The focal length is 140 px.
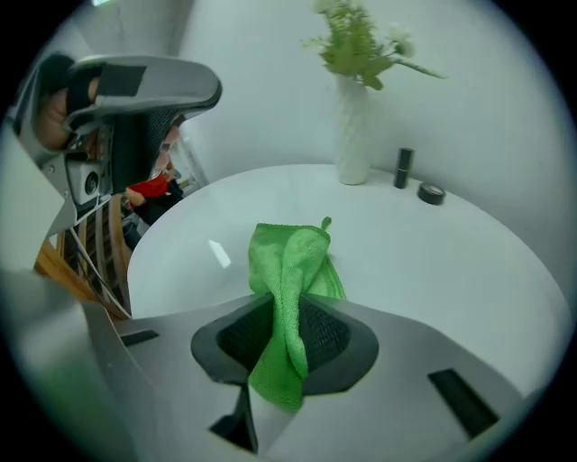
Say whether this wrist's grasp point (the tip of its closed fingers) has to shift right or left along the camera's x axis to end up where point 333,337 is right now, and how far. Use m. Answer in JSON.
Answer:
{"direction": "right", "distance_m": 0.032}

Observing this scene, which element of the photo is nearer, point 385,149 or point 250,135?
point 385,149

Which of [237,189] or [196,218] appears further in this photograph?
[237,189]

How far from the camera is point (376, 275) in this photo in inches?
4.56

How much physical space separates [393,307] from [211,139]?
3.528ft

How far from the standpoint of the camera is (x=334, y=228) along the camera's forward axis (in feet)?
0.583

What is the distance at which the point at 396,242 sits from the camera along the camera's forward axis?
137 mm

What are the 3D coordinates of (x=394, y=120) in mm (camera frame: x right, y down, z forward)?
(226, -234, 202)

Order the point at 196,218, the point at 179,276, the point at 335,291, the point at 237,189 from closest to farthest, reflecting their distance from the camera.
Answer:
1. the point at 335,291
2. the point at 179,276
3. the point at 196,218
4. the point at 237,189

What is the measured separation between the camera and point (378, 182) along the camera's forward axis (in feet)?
0.807

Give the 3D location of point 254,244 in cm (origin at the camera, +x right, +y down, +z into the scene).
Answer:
(-3.5, 1.6, 13.6)

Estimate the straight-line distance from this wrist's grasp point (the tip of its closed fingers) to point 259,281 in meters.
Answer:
0.025

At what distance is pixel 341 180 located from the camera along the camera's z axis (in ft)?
0.895

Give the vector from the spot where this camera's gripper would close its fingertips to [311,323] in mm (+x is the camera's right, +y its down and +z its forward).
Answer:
(23, 14, -22)

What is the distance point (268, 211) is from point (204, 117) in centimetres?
88.1

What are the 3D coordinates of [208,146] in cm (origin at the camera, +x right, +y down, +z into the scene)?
(-54.9, -56.3, 76.7)

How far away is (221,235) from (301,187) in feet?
0.640

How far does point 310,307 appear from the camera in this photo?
8.7 cm

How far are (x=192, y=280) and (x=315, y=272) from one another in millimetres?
165

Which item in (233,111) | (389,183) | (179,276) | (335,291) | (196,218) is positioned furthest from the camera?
(233,111)

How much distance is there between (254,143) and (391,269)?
755mm

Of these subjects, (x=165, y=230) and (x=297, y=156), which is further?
(x=297, y=156)

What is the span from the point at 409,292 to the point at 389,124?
0.333m

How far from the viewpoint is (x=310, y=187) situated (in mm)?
289

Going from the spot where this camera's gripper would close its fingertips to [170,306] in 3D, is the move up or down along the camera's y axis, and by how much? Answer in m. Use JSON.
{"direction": "down", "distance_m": 0.047}

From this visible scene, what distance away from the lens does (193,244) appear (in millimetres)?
225

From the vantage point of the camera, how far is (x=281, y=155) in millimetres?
539
